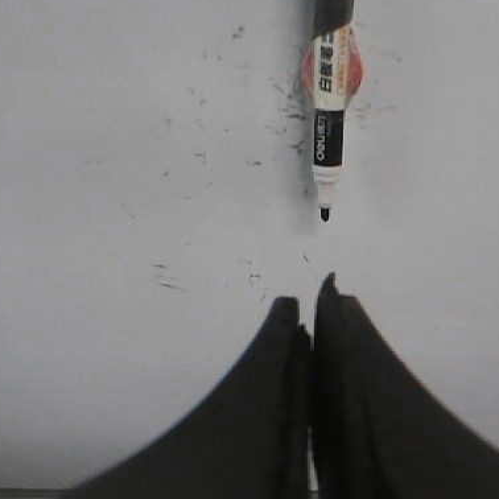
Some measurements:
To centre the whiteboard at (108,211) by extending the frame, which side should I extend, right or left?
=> left
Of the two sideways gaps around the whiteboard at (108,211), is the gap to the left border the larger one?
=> no
